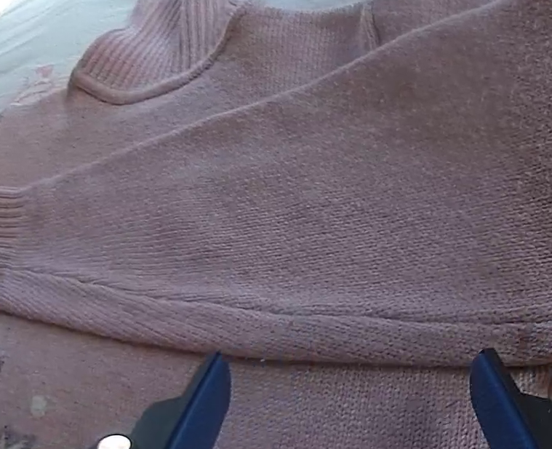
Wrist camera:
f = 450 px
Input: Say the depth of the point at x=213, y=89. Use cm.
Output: approximately 26 centimetres
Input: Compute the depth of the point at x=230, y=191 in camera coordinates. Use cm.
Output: approximately 21 centimetres
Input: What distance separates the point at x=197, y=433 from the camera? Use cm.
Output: approximately 9 centimetres
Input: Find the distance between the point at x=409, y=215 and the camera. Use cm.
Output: approximately 16 centimetres
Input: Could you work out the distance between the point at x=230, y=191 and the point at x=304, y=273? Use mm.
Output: approximately 62 millimetres
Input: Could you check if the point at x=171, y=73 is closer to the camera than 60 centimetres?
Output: yes
